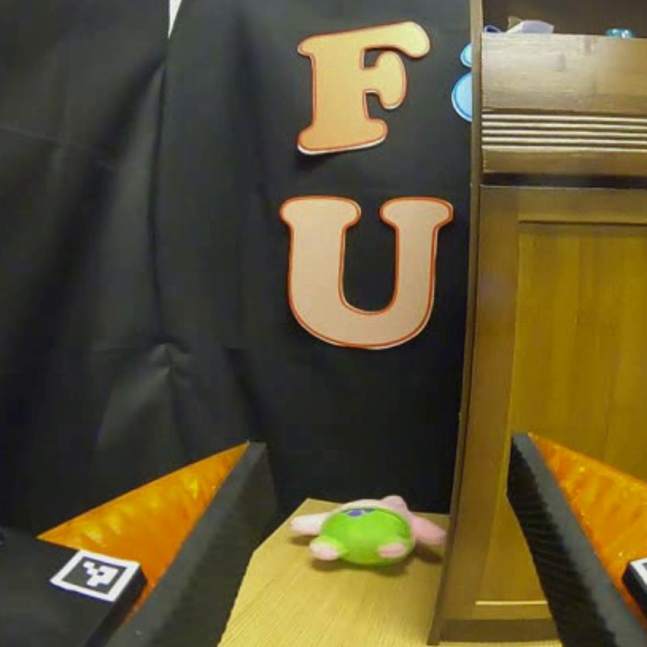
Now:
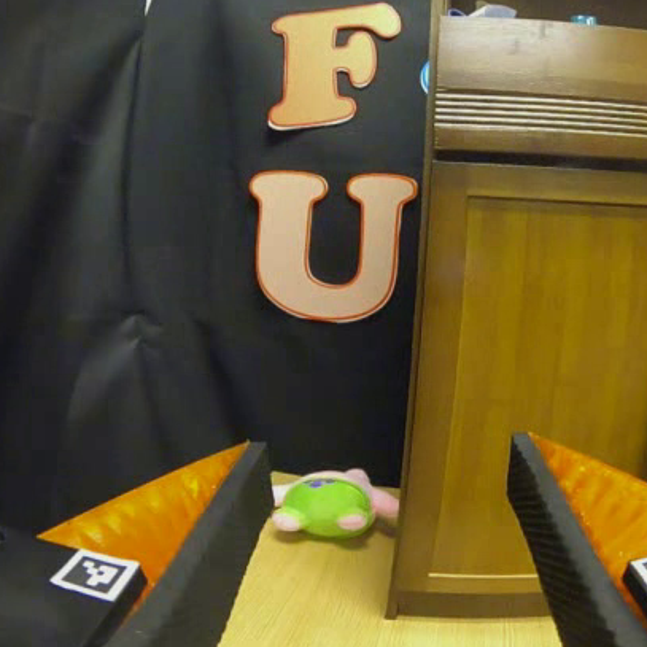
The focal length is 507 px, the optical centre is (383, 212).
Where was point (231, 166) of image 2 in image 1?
[261, 191]
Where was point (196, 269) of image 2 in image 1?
[227, 295]
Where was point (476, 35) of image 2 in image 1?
[519, 53]
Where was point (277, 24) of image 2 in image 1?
[303, 45]
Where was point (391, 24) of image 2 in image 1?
[419, 43]
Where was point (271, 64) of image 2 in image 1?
[298, 86]
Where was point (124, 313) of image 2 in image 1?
[154, 342]
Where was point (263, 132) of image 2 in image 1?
[292, 157]
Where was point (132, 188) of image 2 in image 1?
[161, 213]
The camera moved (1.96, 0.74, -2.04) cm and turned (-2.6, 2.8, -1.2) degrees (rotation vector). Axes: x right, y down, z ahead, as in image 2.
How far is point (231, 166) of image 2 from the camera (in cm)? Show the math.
Match in image 1: (261, 191)
Lens distortion: too large to triangulate
Depth by eye ≈ 107.3 cm
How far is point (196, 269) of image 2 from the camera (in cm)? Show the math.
Match in image 1: (227, 295)
Lens distortion: too large to triangulate
Depth by eye ≈ 103.7 cm
